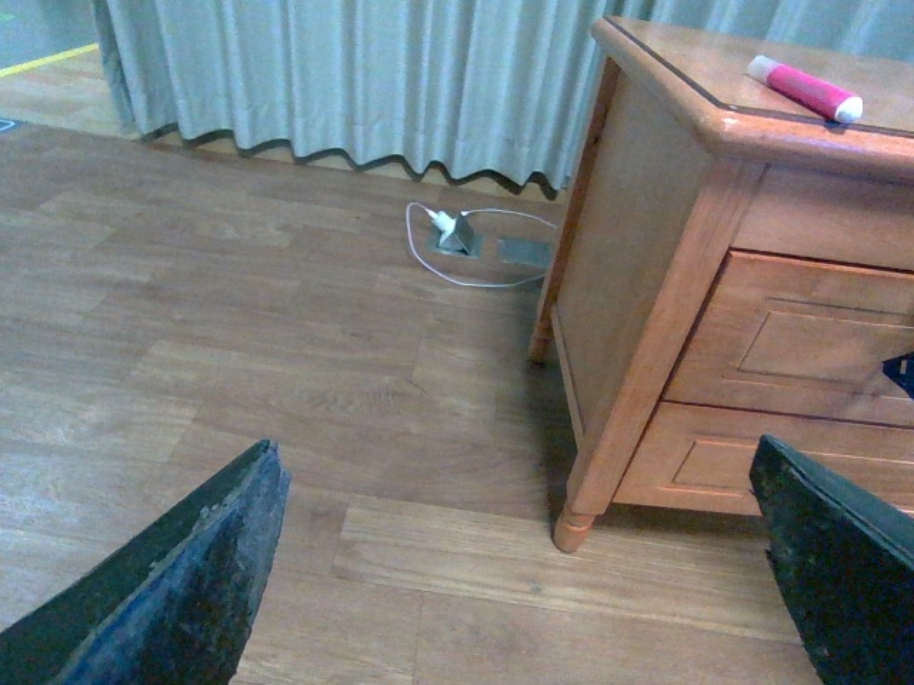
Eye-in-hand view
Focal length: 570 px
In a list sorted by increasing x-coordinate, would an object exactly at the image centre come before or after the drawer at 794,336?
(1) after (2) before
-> (2) before
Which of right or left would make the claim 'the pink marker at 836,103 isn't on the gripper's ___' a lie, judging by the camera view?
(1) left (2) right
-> (2) right
